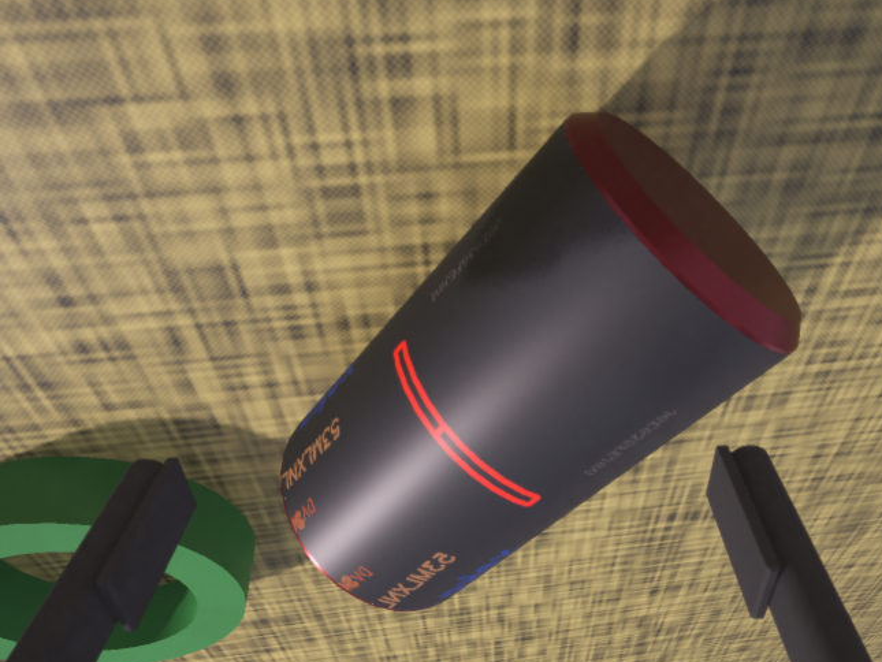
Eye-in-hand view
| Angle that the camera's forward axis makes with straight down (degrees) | 43 |
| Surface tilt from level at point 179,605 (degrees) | 90 |
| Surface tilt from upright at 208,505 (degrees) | 0 |
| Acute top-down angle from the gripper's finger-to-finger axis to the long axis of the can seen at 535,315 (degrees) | 50 |
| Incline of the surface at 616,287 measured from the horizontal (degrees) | 41 |
